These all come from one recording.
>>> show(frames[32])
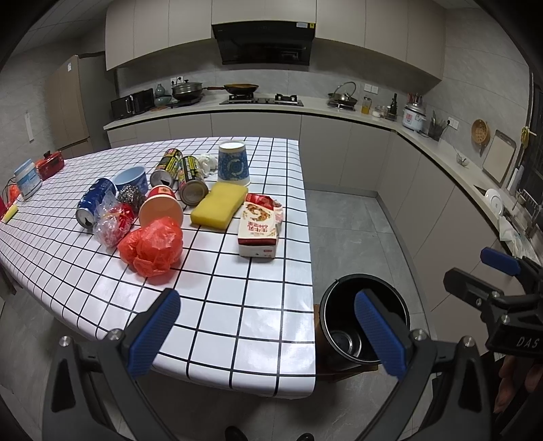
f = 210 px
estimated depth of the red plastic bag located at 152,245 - 9.0 in.
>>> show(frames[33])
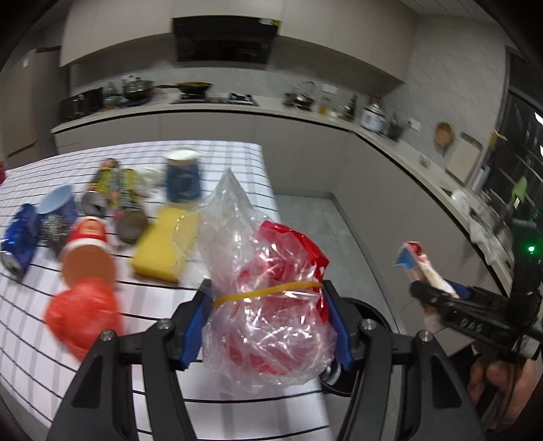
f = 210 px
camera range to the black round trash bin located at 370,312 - 17.2 in.
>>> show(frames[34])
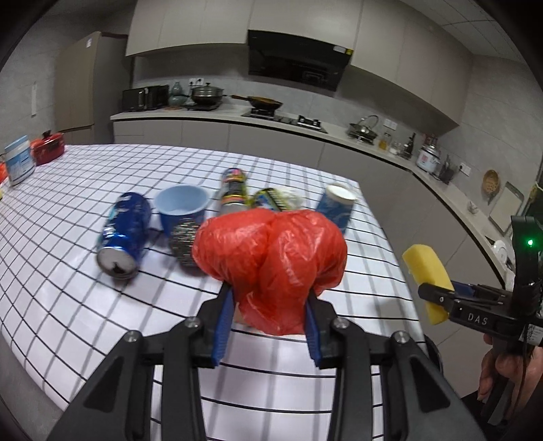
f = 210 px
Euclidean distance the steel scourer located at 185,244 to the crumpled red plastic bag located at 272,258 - 6.1 in.
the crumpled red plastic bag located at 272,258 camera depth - 3.8 in.
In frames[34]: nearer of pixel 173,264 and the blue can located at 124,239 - The blue can located at 124,239.
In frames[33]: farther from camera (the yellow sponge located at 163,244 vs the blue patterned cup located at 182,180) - The blue patterned cup.
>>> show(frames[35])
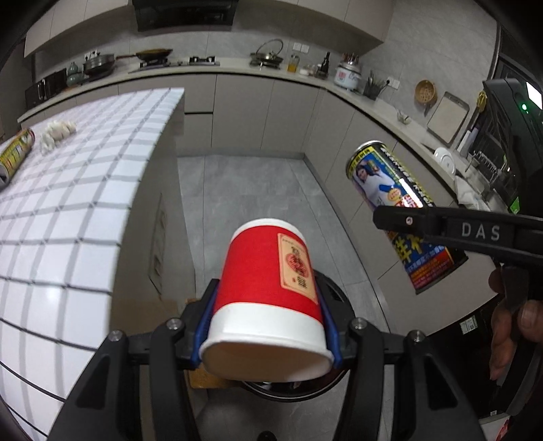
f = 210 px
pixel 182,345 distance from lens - 2.6 in.
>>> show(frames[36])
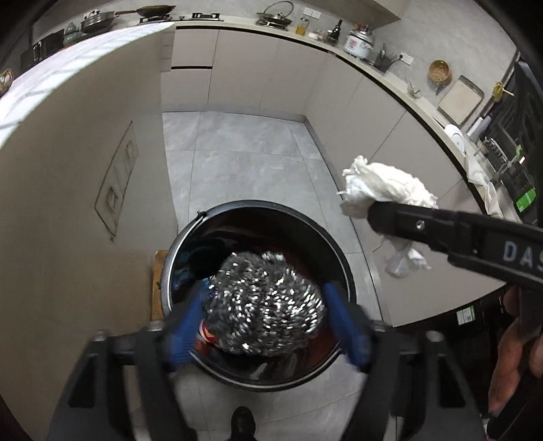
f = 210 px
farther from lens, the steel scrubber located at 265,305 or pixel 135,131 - Pixel 135,131.
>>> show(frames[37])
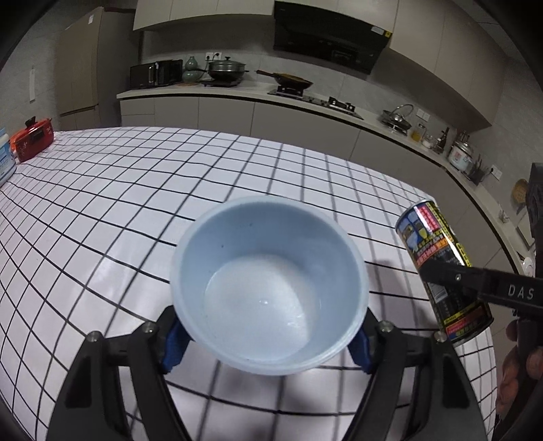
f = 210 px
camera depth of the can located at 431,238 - 5.2 in.
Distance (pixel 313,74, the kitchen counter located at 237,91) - 30.7 in.
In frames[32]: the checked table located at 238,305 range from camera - 8.9 in.
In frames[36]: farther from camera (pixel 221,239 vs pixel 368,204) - Pixel 221,239.
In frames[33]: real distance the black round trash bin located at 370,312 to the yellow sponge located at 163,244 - 18.5 in.
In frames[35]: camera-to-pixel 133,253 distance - 6.7 in.
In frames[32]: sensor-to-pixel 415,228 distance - 48.3 in.
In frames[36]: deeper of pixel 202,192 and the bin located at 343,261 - Pixel 202,192.
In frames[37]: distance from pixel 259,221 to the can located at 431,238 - 5.6 in.
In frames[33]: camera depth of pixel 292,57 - 58.0 in.
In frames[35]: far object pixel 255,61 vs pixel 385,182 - Pixel 255,61.
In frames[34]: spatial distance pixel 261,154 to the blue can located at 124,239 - 62.2 in.
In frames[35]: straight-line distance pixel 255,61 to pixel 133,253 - 75.6 in.
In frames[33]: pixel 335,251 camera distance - 60.1 in.
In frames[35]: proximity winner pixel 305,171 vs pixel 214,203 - Pixel 214,203.
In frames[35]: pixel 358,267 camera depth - 49.0 in.
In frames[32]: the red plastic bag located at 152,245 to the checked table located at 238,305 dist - 5.0 in.
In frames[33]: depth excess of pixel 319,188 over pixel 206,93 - 17.0 in.
